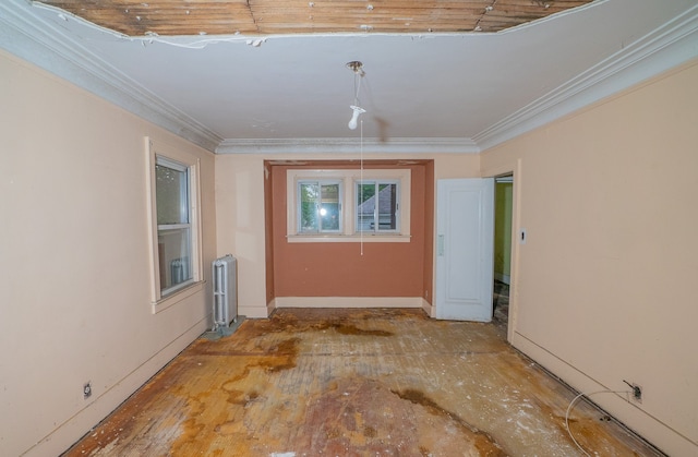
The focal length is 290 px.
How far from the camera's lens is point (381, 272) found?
462cm

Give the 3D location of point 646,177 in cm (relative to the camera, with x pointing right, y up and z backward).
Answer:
(189, 33, -187)

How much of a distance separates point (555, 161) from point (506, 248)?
3.96 metres

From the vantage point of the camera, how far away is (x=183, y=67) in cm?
194

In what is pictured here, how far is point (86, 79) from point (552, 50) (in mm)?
2965

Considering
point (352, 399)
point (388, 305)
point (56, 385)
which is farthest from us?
point (388, 305)

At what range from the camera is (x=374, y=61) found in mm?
1877

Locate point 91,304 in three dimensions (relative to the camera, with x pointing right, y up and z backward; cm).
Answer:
(-175, -52, -199)

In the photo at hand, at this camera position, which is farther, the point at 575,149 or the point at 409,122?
the point at 409,122

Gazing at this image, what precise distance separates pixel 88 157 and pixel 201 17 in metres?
1.30

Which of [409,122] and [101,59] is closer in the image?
[101,59]

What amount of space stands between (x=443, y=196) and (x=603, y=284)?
2056 mm

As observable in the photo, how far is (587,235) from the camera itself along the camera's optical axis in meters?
2.31

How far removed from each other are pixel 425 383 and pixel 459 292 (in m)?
1.75

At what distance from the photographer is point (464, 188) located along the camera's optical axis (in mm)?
3889

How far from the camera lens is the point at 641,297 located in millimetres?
1897

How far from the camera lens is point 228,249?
4.07m

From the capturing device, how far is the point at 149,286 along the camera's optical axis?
8.57 feet

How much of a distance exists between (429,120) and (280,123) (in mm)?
1569

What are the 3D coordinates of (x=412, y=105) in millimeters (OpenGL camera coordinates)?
(570, 1101, -2623)

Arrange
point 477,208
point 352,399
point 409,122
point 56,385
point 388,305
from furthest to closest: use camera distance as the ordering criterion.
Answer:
point 388,305 → point 477,208 → point 409,122 → point 352,399 → point 56,385

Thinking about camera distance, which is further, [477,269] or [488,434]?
[477,269]

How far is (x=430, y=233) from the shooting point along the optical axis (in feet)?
14.0
